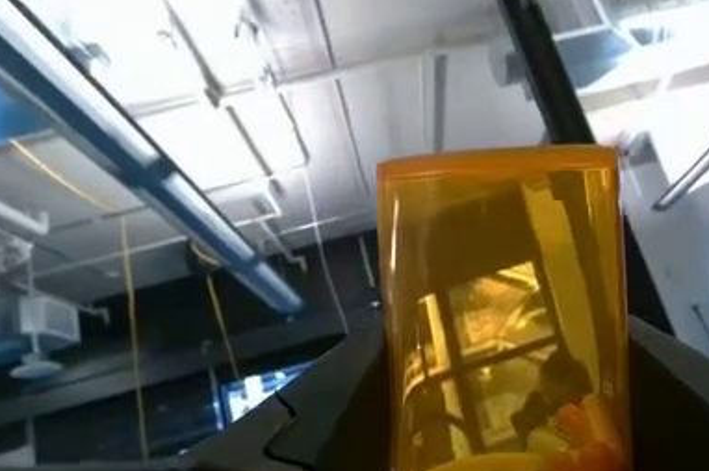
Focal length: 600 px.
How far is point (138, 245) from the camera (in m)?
4.386
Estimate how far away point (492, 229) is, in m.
0.086
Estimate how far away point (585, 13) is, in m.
2.988
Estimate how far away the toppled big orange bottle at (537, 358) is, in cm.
8.9
